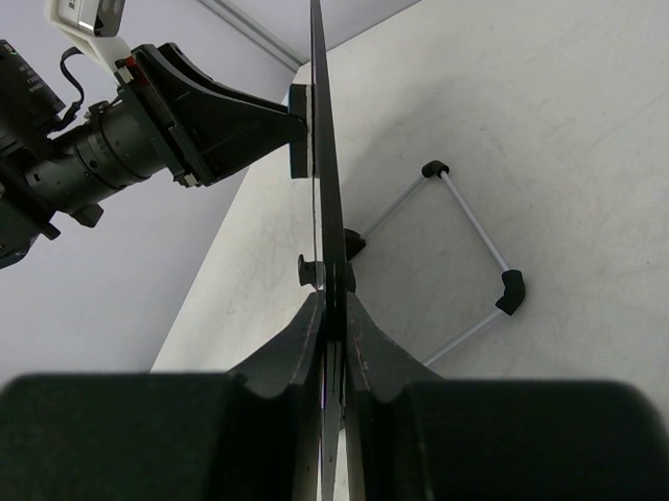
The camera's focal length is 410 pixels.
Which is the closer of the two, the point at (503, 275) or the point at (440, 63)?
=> the point at (503, 275)
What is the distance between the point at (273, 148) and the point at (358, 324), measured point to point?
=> 9.1 in
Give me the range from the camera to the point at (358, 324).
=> 4.5 in
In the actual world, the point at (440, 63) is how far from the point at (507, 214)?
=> 8.5 in
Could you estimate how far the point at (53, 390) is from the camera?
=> 1.3 in
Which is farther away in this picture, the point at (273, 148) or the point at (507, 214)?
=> the point at (273, 148)
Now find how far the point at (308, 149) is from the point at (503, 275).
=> 6.8 in
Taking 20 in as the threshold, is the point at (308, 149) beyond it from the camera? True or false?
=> false
